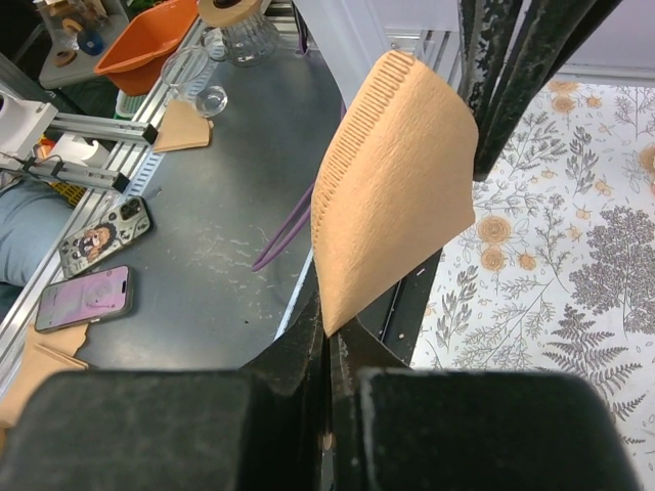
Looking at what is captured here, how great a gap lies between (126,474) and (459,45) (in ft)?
2.429

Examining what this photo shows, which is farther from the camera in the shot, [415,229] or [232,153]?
[232,153]

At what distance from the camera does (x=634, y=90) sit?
543 mm

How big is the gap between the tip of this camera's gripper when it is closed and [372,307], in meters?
0.363

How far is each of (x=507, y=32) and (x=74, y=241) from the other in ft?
2.446

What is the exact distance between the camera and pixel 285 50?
751mm

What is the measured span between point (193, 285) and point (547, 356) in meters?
0.464

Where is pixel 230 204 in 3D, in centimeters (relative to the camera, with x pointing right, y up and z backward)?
(-15.8, 7.2, -62.7)

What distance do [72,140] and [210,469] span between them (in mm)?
932

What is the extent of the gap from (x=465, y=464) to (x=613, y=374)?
0.491 meters

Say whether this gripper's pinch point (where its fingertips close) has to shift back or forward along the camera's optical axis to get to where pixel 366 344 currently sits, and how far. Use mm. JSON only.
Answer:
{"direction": "back", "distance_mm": 57}

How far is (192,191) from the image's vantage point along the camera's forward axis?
25.91 inches

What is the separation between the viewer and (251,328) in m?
0.531

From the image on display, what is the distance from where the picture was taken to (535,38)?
0.282ft

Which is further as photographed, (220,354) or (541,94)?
(541,94)

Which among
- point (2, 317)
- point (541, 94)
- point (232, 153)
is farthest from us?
point (2, 317)

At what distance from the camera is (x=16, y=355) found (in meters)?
0.605

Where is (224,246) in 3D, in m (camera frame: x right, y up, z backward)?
(-0.159, 0.006, -0.597)

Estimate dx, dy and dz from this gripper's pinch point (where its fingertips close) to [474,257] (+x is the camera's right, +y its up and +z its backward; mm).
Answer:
(180, 10, -351)

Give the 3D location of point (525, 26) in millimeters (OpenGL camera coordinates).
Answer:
(42, 49, -86)

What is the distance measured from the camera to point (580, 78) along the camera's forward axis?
57.9 centimetres

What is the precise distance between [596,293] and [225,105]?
0.644 m

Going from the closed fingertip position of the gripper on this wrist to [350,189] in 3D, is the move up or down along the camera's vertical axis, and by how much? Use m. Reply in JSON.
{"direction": "up", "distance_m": 0.033}

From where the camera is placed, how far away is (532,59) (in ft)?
0.291

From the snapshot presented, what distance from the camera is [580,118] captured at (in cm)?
54.5

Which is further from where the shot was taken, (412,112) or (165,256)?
(165,256)

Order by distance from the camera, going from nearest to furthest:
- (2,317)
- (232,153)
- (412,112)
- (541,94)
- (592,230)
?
(412,112)
(592,230)
(541,94)
(232,153)
(2,317)
